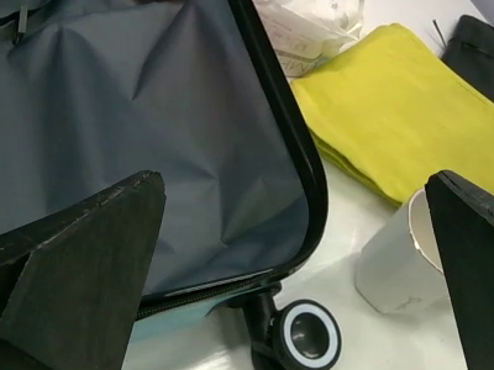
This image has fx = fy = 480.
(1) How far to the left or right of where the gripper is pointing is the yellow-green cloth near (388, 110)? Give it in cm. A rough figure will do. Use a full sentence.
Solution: The lateral offset of the yellow-green cloth near (388, 110) from the gripper fingertips is 10 centimetres right.
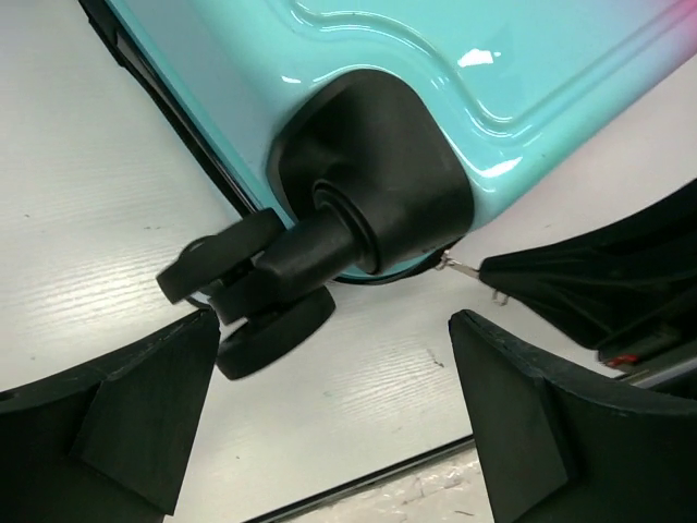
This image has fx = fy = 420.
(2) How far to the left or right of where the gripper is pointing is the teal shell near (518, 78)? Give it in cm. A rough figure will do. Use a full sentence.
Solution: The lateral offset of the teal shell near (518, 78) from the gripper fingertips is 8 centimetres right.
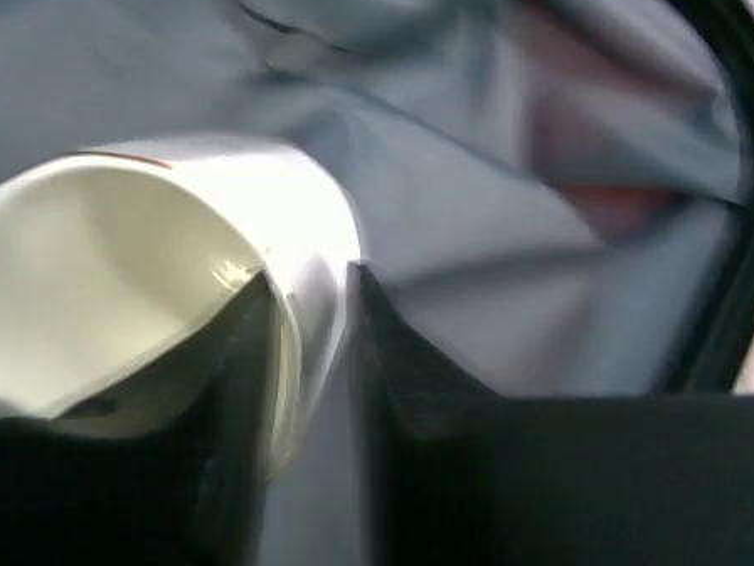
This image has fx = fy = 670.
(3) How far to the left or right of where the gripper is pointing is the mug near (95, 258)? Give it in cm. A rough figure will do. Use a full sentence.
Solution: The lateral offset of the mug near (95, 258) from the gripper fingertips is 5 centimetres left.
